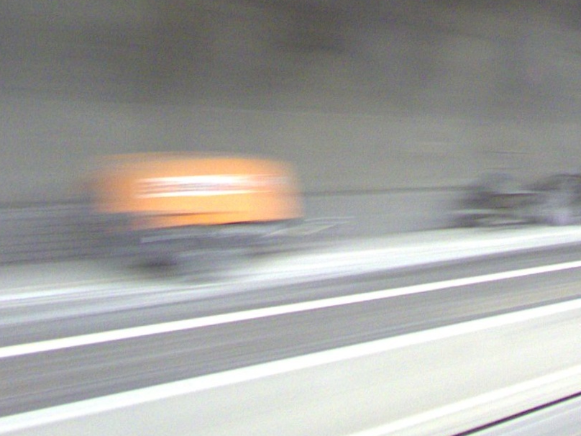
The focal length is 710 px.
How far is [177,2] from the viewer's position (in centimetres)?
1016

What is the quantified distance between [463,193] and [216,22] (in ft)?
18.6

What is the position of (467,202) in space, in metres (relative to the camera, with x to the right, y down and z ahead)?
(3.38, -0.27, 13.41)

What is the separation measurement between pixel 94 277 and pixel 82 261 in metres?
0.94

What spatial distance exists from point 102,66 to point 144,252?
10.2ft

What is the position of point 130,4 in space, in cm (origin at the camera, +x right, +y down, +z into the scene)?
(-209, -276, 993)

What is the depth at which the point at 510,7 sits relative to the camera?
12.8 metres

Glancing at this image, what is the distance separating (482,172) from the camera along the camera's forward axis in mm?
13622

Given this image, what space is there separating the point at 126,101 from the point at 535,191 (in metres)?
7.83

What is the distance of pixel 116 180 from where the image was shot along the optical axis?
28.3ft

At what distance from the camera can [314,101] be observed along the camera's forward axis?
11.7 m

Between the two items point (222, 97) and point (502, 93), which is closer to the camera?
point (222, 97)

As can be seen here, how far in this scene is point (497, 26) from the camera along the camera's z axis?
42.5 ft

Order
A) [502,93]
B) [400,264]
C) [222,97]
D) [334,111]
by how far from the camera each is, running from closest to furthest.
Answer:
[400,264], [222,97], [334,111], [502,93]

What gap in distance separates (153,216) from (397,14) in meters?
5.89

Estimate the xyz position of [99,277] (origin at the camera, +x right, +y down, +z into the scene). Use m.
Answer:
(-2.09, 0.62, 8.76)

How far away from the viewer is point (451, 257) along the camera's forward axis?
32.9 ft

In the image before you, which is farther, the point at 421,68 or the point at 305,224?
the point at 421,68

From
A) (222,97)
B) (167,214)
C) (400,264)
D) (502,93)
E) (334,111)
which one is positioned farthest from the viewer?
(502,93)

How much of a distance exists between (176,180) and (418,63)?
5.91 metres

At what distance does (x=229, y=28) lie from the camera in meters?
10.7

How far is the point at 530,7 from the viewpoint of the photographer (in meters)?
13.0

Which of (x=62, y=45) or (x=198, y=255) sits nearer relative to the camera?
(x=198, y=255)
